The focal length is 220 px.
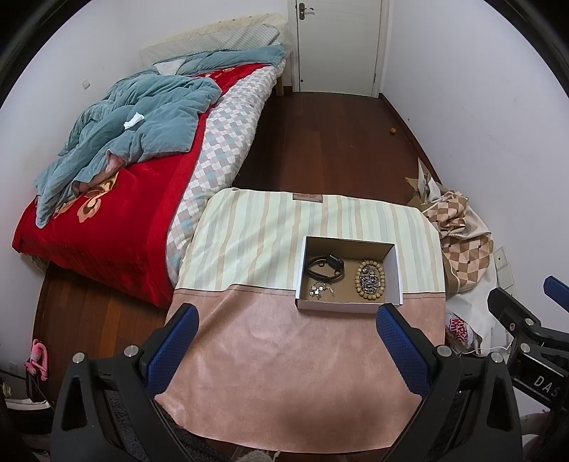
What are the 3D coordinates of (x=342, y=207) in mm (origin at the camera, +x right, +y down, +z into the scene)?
(135, -81, 503)

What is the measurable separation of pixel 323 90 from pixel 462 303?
7.380 ft

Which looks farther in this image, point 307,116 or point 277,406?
point 307,116

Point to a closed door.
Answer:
(338, 46)

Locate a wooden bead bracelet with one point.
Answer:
(370, 280)

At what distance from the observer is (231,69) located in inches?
45.52

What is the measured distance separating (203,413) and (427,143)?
172.5cm

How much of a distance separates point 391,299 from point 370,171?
3.497 feet

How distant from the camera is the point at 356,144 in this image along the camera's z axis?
137.3cm

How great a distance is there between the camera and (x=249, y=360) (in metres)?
0.345

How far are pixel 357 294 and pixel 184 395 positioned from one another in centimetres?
39.4

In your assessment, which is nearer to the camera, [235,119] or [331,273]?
[331,273]

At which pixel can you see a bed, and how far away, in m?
(117, 185), 0.544 m

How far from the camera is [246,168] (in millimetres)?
1258

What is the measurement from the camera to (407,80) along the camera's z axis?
3.885ft

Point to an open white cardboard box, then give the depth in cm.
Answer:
(397, 273), 34.5 cm

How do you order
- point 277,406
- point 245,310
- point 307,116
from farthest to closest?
point 307,116
point 245,310
point 277,406

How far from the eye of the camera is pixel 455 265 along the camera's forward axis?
0.650 metres

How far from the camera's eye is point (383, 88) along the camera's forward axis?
1.684m

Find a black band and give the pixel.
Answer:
[325, 267]

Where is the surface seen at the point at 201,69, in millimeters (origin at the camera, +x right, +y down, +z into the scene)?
(-687, -1403, 1272)

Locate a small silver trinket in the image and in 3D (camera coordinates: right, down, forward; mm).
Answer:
[320,289], at (66, 93, 407)

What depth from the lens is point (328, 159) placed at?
1.286 meters
